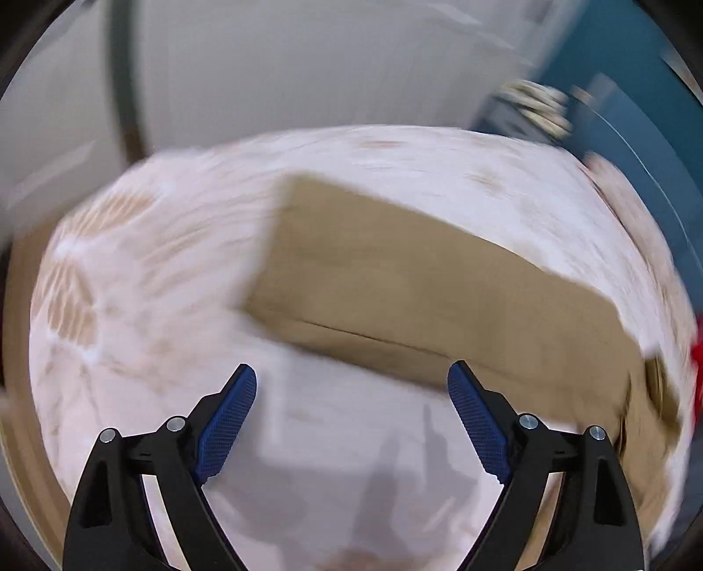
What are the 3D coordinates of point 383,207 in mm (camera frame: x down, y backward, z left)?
(-68, -202, -23)

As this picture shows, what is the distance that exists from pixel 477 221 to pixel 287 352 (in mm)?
233

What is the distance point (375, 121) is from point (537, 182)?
0.837 metres

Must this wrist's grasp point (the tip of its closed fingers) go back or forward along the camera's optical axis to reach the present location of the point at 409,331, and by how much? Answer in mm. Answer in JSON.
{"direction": "forward", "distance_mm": 29}

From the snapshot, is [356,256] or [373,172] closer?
[356,256]

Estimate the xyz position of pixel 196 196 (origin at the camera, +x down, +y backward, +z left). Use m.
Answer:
(-0.077, -0.176, 0.121)

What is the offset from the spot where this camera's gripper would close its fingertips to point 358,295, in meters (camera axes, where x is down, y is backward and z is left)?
(-0.035, -0.031, -0.003)

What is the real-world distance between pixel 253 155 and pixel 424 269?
0.187m

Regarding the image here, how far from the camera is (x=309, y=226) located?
16.9cm

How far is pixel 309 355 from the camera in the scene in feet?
0.480

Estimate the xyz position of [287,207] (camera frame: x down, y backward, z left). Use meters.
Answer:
(-0.057, -0.168, 0.043)

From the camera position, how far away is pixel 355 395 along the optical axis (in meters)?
0.143

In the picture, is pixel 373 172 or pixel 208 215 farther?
pixel 373 172

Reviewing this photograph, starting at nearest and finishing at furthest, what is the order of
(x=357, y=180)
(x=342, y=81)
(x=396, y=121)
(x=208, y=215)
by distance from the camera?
1. (x=208, y=215)
2. (x=357, y=180)
3. (x=342, y=81)
4. (x=396, y=121)

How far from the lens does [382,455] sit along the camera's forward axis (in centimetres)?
13.1

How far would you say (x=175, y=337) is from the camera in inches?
5.00

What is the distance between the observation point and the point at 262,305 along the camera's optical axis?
14.1 centimetres

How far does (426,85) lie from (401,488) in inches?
53.56

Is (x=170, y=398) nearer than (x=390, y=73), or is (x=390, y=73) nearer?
(x=170, y=398)

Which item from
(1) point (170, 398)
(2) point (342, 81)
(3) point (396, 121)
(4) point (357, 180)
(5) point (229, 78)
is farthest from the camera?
(3) point (396, 121)

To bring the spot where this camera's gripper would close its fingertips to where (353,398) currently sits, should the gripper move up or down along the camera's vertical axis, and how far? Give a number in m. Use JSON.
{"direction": "down", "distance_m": 0.022}

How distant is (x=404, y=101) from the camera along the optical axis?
969 mm

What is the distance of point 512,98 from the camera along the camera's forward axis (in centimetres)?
107.9

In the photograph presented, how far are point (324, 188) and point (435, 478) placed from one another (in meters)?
0.209

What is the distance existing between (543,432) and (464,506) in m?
0.114

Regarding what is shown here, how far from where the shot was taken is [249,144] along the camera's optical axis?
0.784ft

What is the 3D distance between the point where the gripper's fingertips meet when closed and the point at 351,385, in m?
0.022
